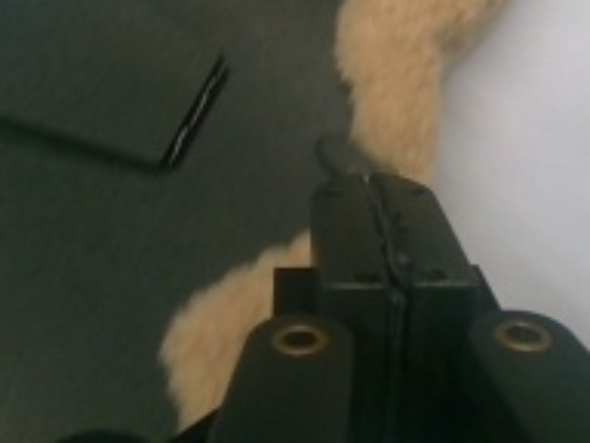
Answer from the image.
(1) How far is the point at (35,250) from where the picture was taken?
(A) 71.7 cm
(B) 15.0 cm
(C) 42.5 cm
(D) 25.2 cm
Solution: (B) 15.0 cm
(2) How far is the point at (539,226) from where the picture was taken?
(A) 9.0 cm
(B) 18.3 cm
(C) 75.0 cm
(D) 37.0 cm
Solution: (B) 18.3 cm
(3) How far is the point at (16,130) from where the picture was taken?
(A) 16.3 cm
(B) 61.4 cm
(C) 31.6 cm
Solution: (A) 16.3 cm
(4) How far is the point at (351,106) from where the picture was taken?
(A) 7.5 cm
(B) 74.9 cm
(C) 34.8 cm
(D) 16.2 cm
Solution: (D) 16.2 cm
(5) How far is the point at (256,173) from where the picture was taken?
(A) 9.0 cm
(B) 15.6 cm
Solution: (B) 15.6 cm
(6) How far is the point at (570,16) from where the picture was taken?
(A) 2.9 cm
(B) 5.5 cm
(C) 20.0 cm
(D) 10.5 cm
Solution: (C) 20.0 cm
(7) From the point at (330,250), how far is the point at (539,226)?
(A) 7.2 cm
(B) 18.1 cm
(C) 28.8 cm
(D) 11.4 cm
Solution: (D) 11.4 cm
